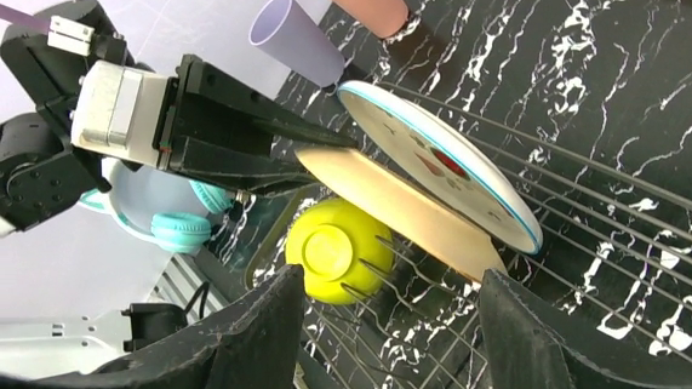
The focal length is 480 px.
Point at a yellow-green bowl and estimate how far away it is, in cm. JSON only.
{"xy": [332, 236], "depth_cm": 44.1}
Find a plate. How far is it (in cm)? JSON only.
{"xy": [429, 139], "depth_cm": 30.5}
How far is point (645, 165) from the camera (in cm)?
39.6
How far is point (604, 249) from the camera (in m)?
0.390
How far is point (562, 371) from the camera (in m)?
0.074
